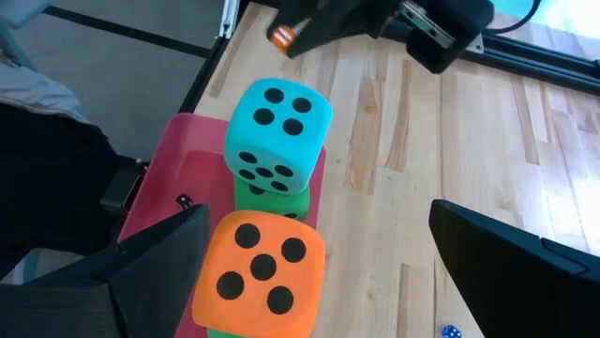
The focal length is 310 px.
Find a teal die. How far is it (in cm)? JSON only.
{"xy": [282, 116], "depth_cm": 25.5}
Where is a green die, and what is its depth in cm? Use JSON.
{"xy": [257, 200], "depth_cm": 30.6}
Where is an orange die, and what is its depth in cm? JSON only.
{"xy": [257, 295], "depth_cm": 19.0}
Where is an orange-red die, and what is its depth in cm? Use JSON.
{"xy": [284, 34], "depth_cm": 20.1}
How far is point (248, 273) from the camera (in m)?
0.195
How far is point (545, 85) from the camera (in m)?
0.572
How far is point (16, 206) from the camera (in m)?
0.480
